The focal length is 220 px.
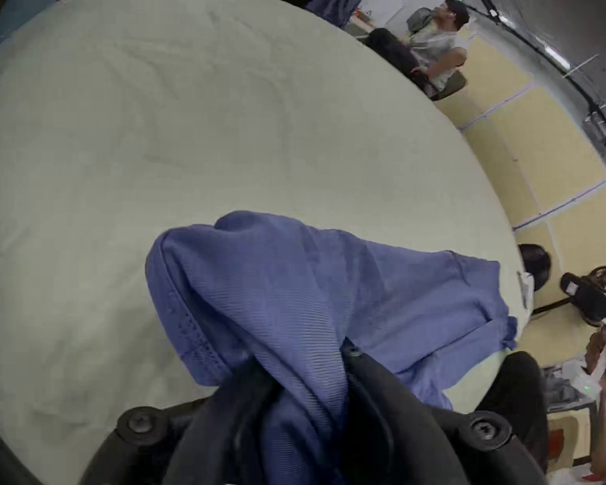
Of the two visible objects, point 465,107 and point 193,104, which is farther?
point 465,107

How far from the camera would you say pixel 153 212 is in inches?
4.52

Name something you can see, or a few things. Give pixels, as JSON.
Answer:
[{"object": "shirt", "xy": [309, 284]}]

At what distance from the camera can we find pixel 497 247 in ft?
1.62

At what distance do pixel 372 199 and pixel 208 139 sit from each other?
0.543 feet

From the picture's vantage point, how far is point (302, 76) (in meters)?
0.25

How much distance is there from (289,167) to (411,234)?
159 millimetres

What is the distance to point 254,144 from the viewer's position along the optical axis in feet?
0.56

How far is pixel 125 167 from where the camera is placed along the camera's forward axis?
0.11 metres

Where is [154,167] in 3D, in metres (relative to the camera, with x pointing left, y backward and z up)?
(0.099, -0.123, 0.049)

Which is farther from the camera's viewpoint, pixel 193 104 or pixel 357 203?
pixel 357 203

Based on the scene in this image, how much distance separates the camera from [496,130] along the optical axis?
1.19m

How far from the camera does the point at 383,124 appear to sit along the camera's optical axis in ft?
1.06

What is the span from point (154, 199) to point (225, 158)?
6.0cm

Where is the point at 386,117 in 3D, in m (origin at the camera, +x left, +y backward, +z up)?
(-0.149, -0.348, 0.229)

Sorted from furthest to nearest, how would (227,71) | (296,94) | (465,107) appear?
(465,107), (296,94), (227,71)

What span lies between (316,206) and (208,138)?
102 millimetres

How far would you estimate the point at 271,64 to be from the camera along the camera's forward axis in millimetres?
230
